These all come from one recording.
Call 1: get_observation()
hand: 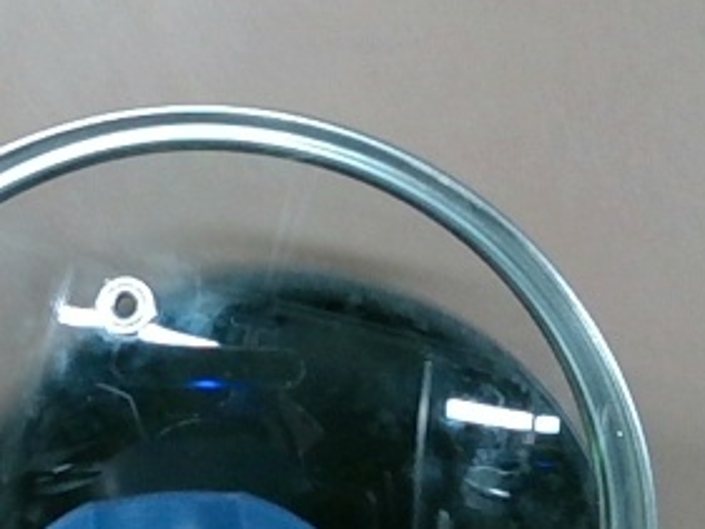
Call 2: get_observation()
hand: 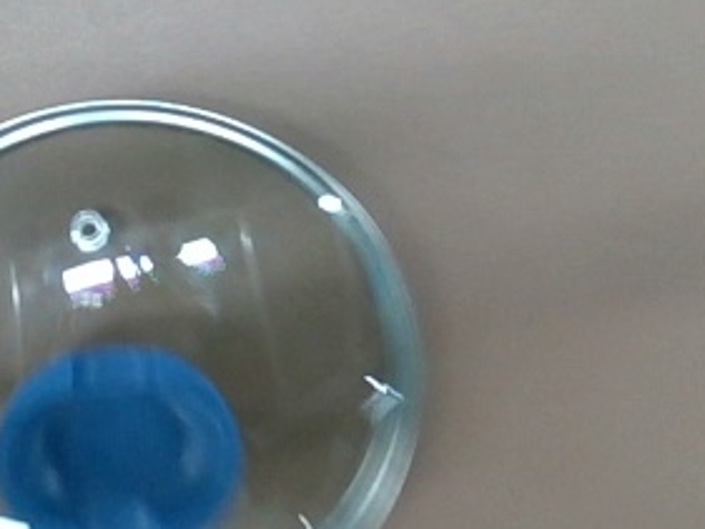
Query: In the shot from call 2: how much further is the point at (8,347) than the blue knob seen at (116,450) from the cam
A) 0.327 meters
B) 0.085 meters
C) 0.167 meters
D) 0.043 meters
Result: D
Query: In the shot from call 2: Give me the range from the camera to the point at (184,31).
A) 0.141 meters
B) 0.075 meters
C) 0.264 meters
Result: C
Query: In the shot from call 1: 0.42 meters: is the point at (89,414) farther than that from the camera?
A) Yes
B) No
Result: B
